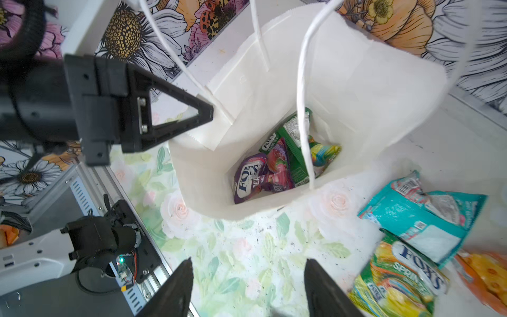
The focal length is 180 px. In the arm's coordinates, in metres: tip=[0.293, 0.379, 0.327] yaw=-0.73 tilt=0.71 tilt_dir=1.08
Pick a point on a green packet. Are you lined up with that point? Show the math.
Green packet: pixel (324, 153)
Spot straight below the gripper: (274, 224)
Gap right in the picture: about 0.110 m
Gap up in the picture: about 0.135 m
Picture right, in the arm's axes = (cos(yaw), sin(yaw)) = (cos(-0.73), sin(-0.73)) = (0.745, -0.667)
Picture up, in the arm's axes = (-sin(yaw), cos(yaw)) = (0.667, 0.745)
Move = gap right * picture right + gap up * picture up = 0.110 * (0.745, -0.667) + 0.135 * (0.667, 0.745) = (0.172, 0.027) m
Target = tip + move = (0.293, 0.379) + (0.172, 0.027) = (0.465, 0.406) m
Length of the move = sqrt(0.172^2 + 0.027^2) = 0.174 m
Lined up (within 0.02 m)? 0.174 >= 0.02, so no
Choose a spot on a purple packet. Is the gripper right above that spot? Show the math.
Purple packet: pixel (252, 168)
Spot straight below the gripper: (274, 224)
Gap right in the picture: about -0.034 m
Gap up in the picture: about 0.102 m
Picture right, in the arm's axes = (cos(yaw), sin(yaw)) = (cos(-0.73), sin(-0.73)) = (0.745, -0.667)
Picture up, in the arm's axes = (-sin(yaw), cos(yaw)) = (0.667, 0.745)
Move = gap right * picture right + gap up * picture up = -0.034 * (0.745, -0.667) + 0.102 * (0.667, 0.745) = (0.043, 0.099) m
Target = tip + move = (0.293, 0.379) + (0.043, 0.099) = (0.336, 0.478) m
Length of the move = sqrt(0.043^2 + 0.099^2) = 0.108 m
Lined up (within 0.02 m)? 0.108 >= 0.02, so no
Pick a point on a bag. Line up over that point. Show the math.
Bag: pixel (374, 89)
Spot straight below the gripper: (274, 224)
Gap right in the picture: about 0.118 m
Gap up in the picture: about 0.142 m
Picture right, in the arm's axes = (cos(yaw), sin(yaw)) = (cos(-0.73), sin(-0.73)) = (0.745, -0.667)
Picture up, in the arm's axes = (-sin(yaw), cos(yaw)) = (0.667, 0.745)
Move = gap right * picture right + gap up * picture up = 0.118 * (0.745, -0.667) + 0.142 * (0.667, 0.745) = (0.183, 0.027) m
Target = tip + move = (0.293, 0.379) + (0.183, 0.027) = (0.476, 0.406) m
Length of the move = sqrt(0.183^2 + 0.027^2) = 0.185 m
Already lined up (within 0.02 m)? 0.185 >= 0.02, so no
